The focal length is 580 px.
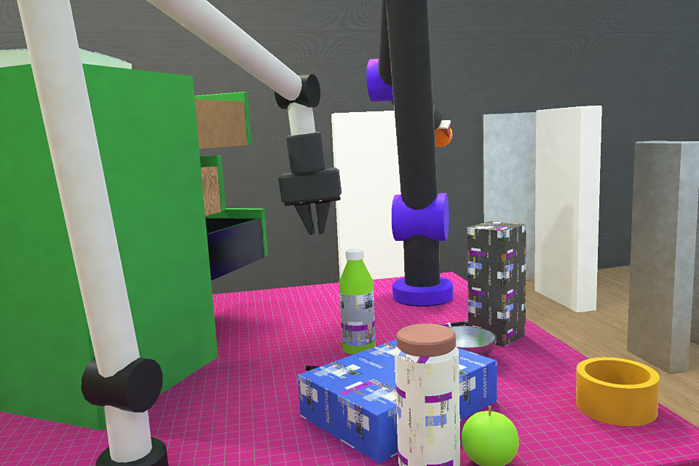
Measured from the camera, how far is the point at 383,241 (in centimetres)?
237.8

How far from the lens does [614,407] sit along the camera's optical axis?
692 millimetres

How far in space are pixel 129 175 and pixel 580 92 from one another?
11.343 ft

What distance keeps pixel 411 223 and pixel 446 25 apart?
2492mm

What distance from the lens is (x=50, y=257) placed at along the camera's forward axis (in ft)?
2.36

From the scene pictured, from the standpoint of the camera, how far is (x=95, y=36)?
2.84 meters

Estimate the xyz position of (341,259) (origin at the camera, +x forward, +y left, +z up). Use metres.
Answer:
(2.358, 0.031, -0.108)

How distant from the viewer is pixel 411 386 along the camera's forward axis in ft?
1.92

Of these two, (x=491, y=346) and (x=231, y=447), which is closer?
(x=231, y=447)

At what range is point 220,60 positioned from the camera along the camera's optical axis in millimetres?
3018

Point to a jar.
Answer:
[427,396]

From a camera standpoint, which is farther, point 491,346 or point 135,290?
point 491,346

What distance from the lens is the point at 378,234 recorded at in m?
2.37

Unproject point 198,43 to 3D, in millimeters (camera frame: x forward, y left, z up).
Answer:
(2975, 777, 975)

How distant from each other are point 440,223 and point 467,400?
49.3 centimetres

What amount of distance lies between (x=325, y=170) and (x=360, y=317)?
0.26 m

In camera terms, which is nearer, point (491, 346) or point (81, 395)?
point (81, 395)

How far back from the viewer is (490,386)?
75.4 centimetres
